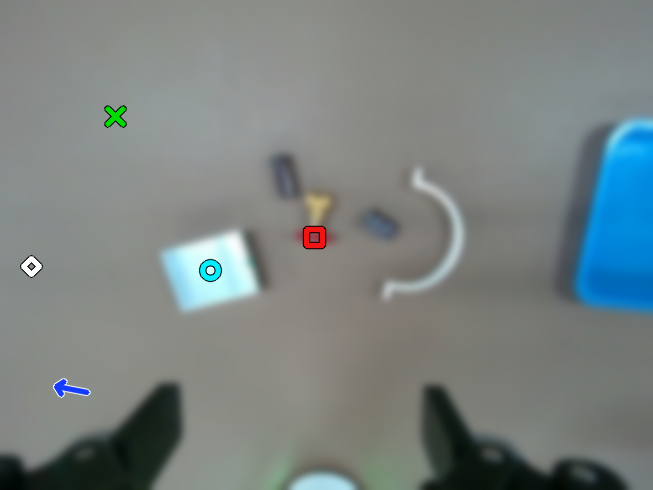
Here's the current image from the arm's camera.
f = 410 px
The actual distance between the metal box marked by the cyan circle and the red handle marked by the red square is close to 167 millimeters.
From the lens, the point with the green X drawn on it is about 613 millimeters away.
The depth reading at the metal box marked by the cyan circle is 617 millimeters.
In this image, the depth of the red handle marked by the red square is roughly 598 millimeters.
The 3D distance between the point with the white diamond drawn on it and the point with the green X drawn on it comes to 290 millimeters.
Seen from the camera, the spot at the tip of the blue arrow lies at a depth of 715 millimeters.
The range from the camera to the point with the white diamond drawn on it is 670 millimeters.
